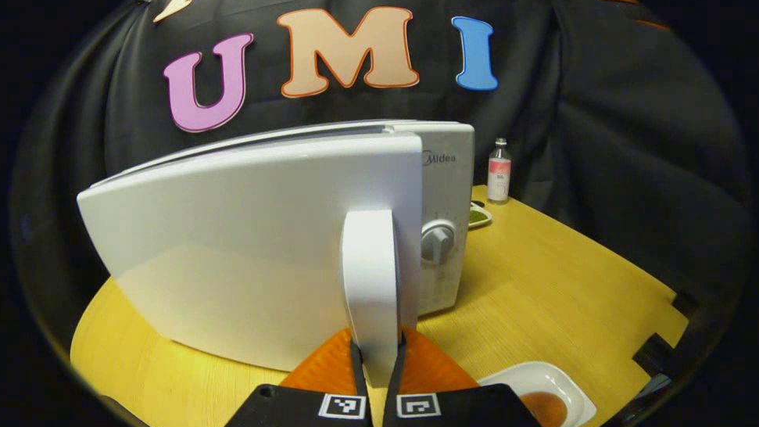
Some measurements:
width of the white door handle in scene: 20 mm
Euclidean distance the table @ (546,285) to the microwave oven @ (447,222): 240 mm
less depth (the table vs the microwave oven): the microwave oven
